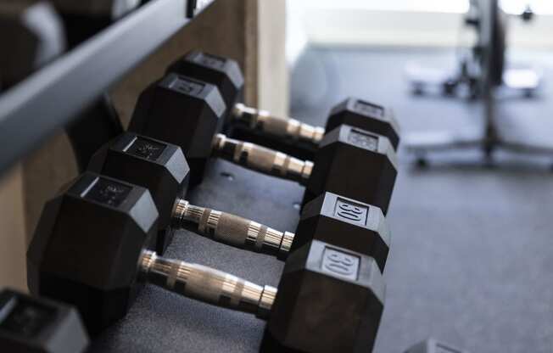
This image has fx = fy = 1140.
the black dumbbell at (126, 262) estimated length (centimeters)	29.9
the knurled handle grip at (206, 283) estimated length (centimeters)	12.1
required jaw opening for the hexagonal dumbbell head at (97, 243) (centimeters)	10.8
